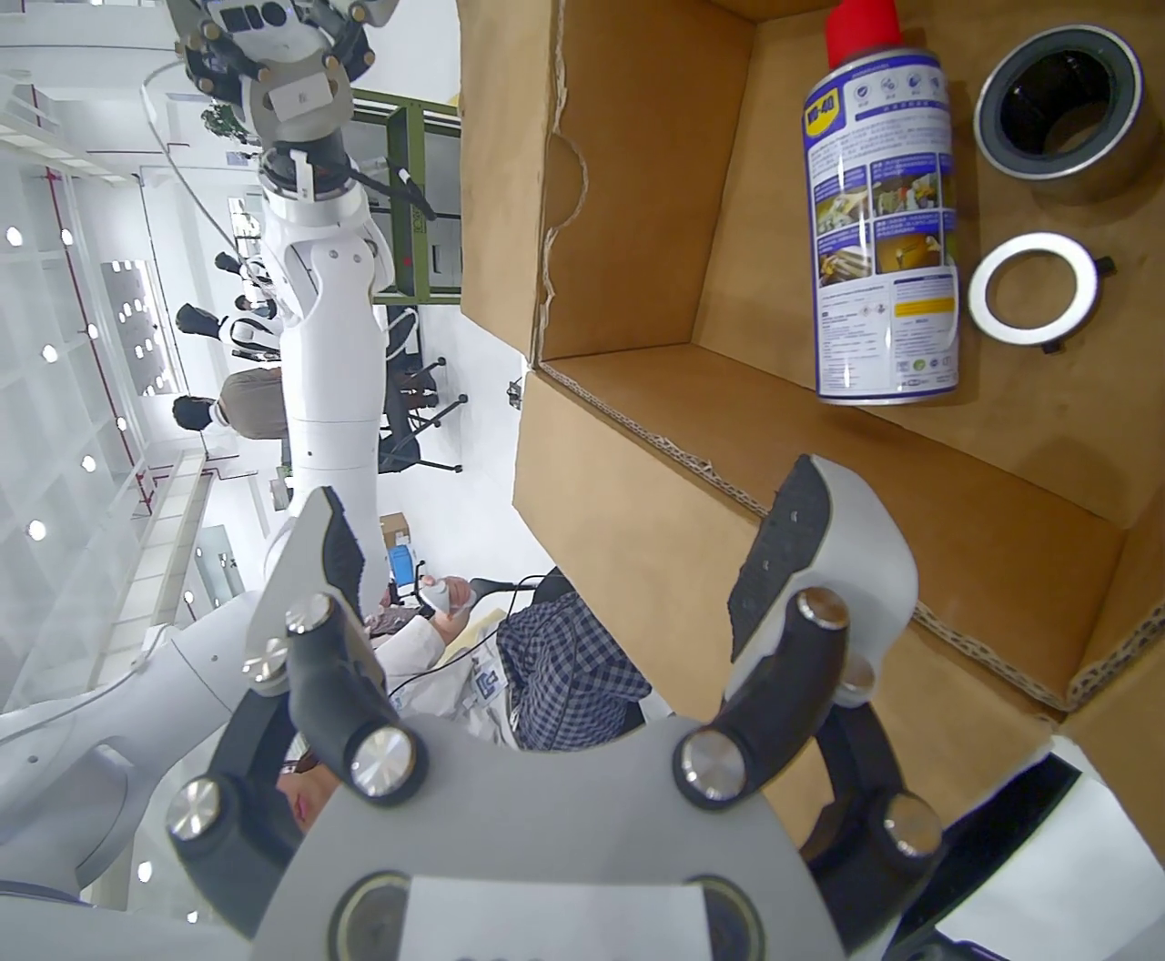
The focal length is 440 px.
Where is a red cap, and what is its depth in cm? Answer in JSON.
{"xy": [859, 25], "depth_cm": 17.2}
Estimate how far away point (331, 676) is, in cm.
6.8
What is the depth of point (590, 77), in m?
0.240
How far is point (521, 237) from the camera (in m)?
0.286
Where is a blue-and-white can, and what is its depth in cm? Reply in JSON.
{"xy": [879, 165], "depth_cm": 18.0}
